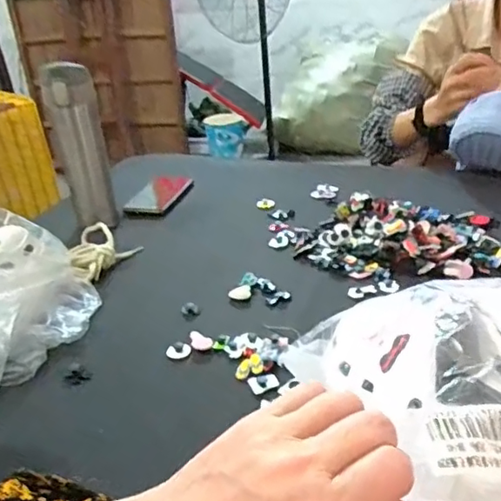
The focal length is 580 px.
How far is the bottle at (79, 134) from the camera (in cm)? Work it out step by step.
Edges: (62, 61), (93, 225)
Actual size ≈ 23.4 cm
Size in the image = sqrt((93 - 62)^2 + (225 - 61)^2) = 167 px
Depth = focal length * actual size / size in the image = 580 * 23.4 / 167 = 81.3 cm
